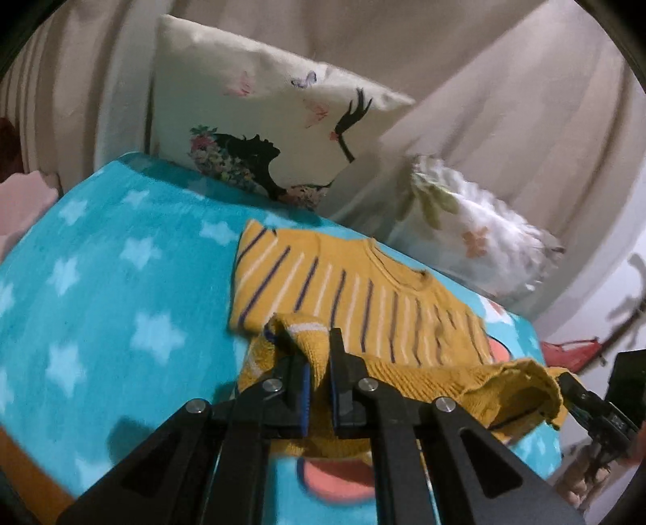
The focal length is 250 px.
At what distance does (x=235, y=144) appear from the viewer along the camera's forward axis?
294mm

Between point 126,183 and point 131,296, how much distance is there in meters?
0.231

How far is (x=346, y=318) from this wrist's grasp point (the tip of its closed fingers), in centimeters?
14.9

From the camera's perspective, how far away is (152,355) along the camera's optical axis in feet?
0.585

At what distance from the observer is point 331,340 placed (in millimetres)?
107

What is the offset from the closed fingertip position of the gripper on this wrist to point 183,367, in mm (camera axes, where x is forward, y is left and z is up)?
(56, 122, -53)

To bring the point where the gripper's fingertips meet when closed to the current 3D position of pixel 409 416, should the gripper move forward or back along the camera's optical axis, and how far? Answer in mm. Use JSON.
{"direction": "back", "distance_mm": 65}

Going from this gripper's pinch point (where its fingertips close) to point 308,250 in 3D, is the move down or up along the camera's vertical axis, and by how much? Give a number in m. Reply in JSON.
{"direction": "up", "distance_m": 0.061}

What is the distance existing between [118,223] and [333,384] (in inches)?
13.37

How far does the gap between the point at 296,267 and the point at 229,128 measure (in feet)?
0.679

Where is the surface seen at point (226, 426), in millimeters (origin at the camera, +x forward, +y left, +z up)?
(62, 29, -48)

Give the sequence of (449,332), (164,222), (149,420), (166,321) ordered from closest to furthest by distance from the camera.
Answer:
(149,420) < (166,321) < (164,222) < (449,332)

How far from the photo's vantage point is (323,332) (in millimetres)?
109

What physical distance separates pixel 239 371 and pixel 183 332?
6.6 centimetres

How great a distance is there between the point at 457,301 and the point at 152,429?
0.485 metres

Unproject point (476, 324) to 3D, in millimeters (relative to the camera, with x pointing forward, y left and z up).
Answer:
(376, -284, -99)

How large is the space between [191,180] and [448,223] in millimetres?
464

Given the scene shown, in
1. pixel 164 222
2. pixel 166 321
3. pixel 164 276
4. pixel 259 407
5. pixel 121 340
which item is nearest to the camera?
pixel 259 407

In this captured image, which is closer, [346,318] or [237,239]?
[346,318]

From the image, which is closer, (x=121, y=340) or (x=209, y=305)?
(x=121, y=340)

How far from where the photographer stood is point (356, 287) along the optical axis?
0.321 m

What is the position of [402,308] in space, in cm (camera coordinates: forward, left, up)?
(32.5, -11.5, -5.4)

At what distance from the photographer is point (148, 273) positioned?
0.230 metres

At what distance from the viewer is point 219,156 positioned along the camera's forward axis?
313 mm

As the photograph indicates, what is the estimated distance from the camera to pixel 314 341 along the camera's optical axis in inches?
4.02

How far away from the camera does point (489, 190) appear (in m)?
0.385

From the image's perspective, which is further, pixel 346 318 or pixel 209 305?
pixel 346 318
